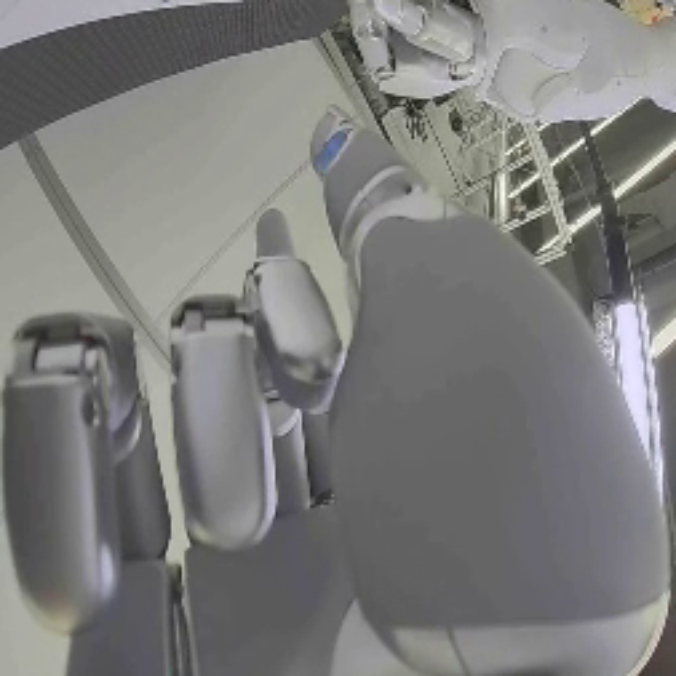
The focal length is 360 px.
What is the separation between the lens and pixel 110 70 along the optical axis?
0.30 metres

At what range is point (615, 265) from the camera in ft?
1.93

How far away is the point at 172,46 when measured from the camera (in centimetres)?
35.1

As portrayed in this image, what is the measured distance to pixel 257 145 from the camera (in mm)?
1179

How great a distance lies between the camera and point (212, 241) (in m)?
1.19

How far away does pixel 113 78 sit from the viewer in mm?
315

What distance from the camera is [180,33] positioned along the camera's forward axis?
336 millimetres
